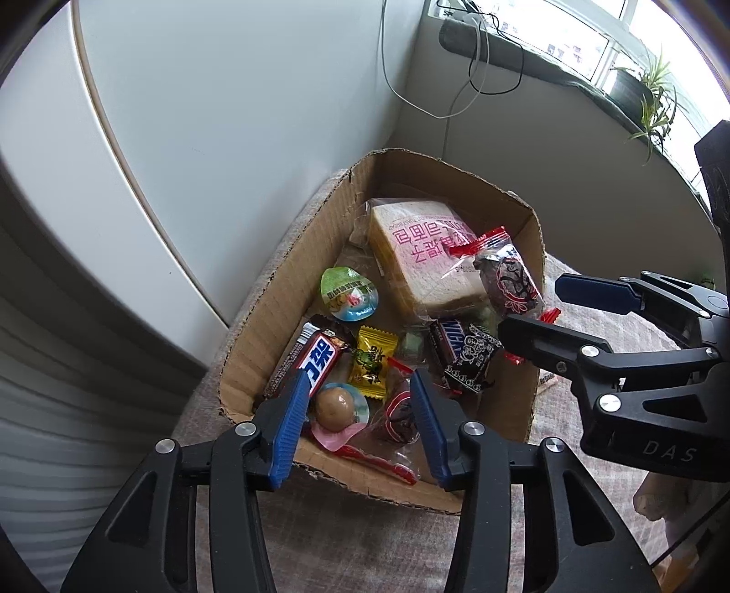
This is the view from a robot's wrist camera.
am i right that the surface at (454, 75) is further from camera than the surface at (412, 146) No
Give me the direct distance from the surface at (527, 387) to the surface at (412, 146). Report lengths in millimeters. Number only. 650
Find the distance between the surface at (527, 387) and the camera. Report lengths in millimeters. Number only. 149
